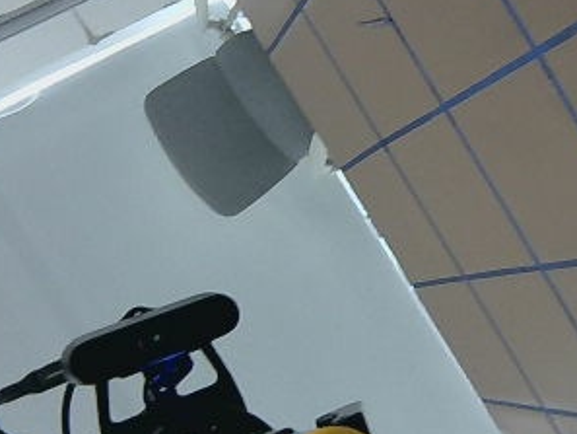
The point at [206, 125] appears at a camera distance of 2.54 m.
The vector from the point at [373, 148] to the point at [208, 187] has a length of 1.18 m.
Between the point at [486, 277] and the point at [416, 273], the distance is 0.26 m.
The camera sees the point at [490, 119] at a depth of 1.04 m.
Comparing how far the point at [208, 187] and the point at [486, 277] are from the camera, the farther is the point at [208, 187].
